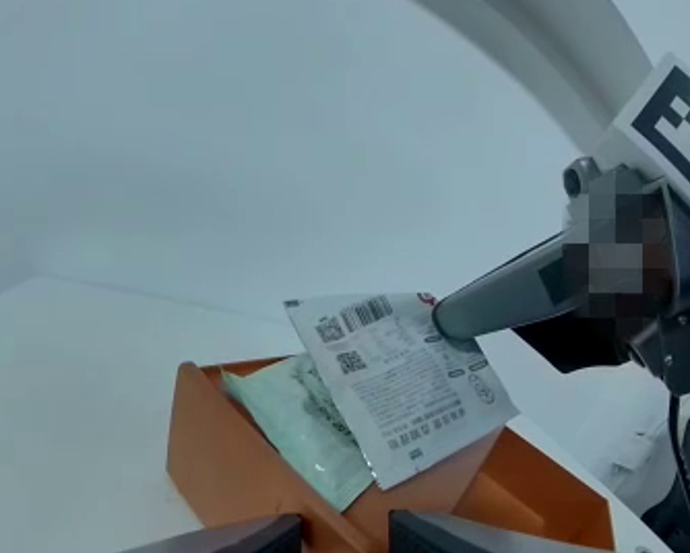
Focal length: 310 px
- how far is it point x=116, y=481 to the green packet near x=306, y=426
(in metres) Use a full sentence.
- As the crow flies, point x=116, y=481 to the green packet near x=306, y=426 is 0.133 m.
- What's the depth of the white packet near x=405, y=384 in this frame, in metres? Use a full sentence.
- The picture puts the white packet near x=405, y=384 at a depth of 0.147 m.
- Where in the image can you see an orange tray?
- x=226, y=459
